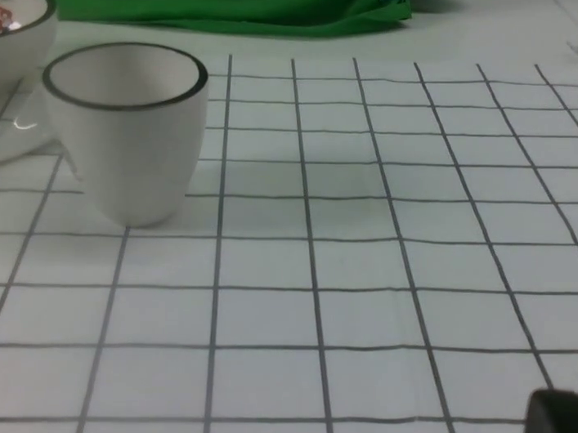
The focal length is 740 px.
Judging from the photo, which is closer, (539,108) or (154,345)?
(154,345)

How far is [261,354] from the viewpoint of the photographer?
1.060ft

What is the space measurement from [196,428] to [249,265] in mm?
106

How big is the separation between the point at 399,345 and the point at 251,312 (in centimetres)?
7.0

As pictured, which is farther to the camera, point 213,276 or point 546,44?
point 546,44

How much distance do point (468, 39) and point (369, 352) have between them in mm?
398

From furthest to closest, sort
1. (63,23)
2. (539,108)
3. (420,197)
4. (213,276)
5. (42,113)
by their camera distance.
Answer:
(63,23)
(539,108)
(42,113)
(420,197)
(213,276)

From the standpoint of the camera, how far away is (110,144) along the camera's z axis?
1.151 feet

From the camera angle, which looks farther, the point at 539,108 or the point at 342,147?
the point at 539,108

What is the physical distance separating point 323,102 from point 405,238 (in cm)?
16.5

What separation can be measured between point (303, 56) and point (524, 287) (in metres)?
0.299

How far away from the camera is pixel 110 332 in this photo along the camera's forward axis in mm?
332

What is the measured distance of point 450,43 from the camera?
2.074ft

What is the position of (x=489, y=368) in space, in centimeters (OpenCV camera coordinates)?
(8.8, 6.7, 32.1)

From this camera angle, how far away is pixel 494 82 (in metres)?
0.571

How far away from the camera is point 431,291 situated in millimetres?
363

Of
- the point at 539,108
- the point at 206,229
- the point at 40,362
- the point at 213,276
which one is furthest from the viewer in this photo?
the point at 539,108

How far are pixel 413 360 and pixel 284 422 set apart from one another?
0.067 meters

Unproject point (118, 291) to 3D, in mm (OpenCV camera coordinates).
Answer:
(-81, 36, 354)

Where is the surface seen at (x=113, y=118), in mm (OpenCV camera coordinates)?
(-79, -44, 340)

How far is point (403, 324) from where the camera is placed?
34.1 cm

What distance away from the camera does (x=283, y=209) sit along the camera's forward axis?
0.418m

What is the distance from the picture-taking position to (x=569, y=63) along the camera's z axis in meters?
0.605
